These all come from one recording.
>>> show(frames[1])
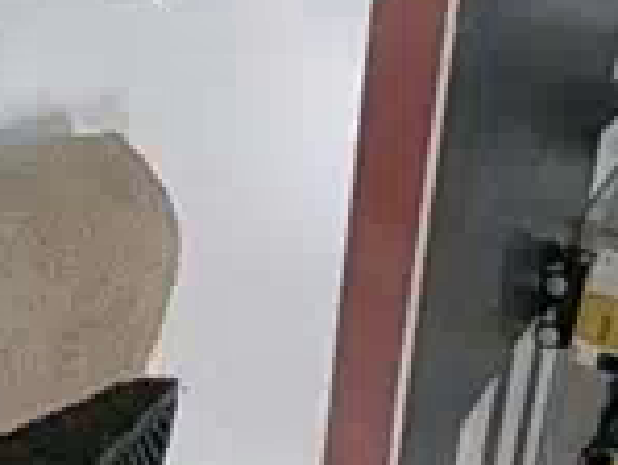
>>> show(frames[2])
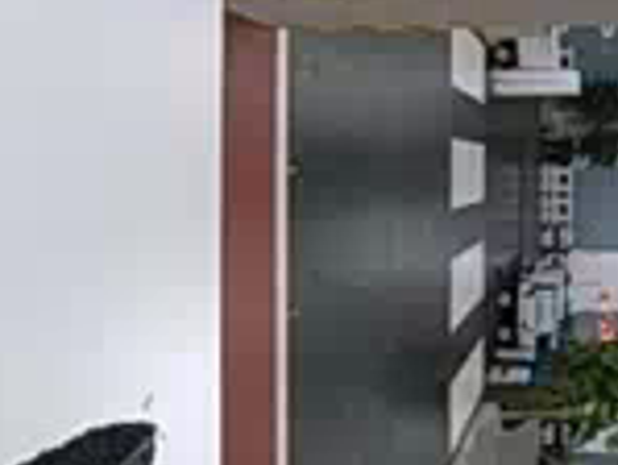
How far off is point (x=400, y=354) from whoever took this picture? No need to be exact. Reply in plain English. Looking through the camera, point (x=400, y=354) is about 5.3 meters away.
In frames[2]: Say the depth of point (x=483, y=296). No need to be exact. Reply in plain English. Measured from the camera, point (x=483, y=296) is 8.6 meters away.
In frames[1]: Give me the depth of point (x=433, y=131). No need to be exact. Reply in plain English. The distance from the camera to point (x=433, y=131) is 3.2 meters.
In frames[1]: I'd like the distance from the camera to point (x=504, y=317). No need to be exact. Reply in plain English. The camera's distance to point (x=504, y=317) comes out to 5.1 meters.
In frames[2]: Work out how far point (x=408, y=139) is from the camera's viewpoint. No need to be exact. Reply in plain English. The distance between the lens and point (x=408, y=139) is 5.4 meters.
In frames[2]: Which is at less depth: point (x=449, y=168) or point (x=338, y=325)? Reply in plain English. Between point (x=449, y=168) and point (x=338, y=325), the one closer to the camera is point (x=338, y=325).
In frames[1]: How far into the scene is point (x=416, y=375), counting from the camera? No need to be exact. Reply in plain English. In camera coordinates, point (x=416, y=375) has a depth of 3.8 meters.
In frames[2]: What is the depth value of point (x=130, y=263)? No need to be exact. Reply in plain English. The picture puts point (x=130, y=263) at a depth of 0.6 meters.
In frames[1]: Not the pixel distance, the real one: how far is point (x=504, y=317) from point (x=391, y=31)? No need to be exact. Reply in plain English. A straight line from point (x=504, y=317) to point (x=391, y=31) would be 2.7 meters long.
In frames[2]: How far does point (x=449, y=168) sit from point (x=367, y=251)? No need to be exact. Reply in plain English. Between point (x=367, y=251) and point (x=449, y=168), the distance is 2.5 meters.
